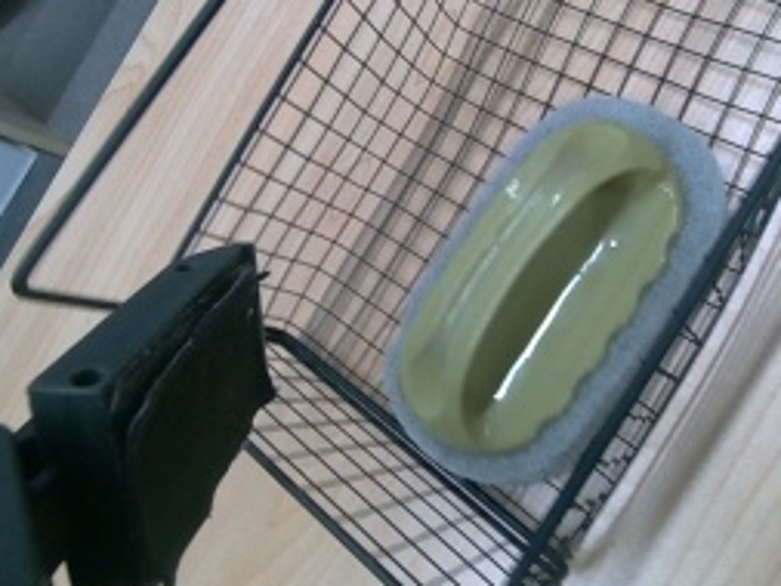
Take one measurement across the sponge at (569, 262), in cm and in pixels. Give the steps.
Actual size ~ 12.9 cm
Endpoints: (438, 460), (666, 119)
Size in the image = sqrt((666 - 438)**2 + (460 - 119)**2) = 410 px
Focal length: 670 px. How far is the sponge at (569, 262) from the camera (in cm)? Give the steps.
Distance from the camera = focal length * actual size / size in the image = 670 * 12.9 / 410 = 21.1 cm
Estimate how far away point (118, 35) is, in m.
1.32
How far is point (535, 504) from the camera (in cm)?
22.3
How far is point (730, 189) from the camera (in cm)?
22.7
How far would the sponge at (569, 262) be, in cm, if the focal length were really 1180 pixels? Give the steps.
Distance from the camera = focal length * actual size / size in the image = 1180 * 12.9 / 410 = 37.1 cm
